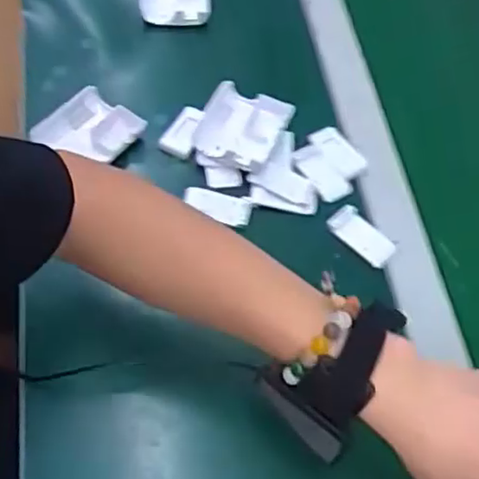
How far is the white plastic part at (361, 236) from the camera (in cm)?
52.3
